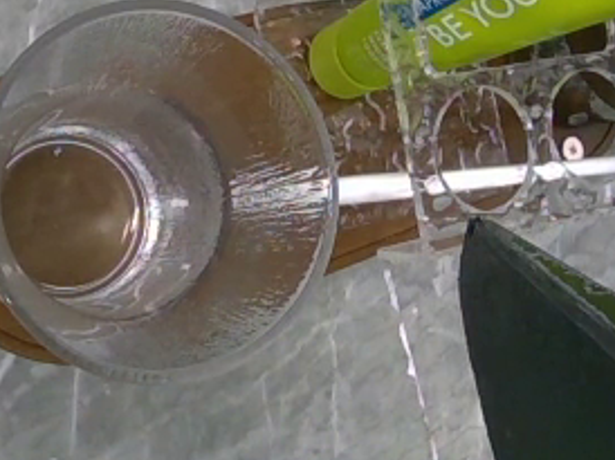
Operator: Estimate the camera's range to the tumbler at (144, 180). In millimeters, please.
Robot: 253
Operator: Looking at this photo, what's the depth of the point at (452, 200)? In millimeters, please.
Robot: 260
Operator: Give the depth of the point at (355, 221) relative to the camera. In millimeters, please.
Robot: 326
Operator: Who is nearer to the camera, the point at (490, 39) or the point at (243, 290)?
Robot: point at (243, 290)
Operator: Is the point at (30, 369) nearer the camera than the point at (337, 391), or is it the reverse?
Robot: point at (30, 369)
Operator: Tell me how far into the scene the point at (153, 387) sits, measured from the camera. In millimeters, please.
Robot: 324
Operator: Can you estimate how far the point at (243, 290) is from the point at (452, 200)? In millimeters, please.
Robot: 76
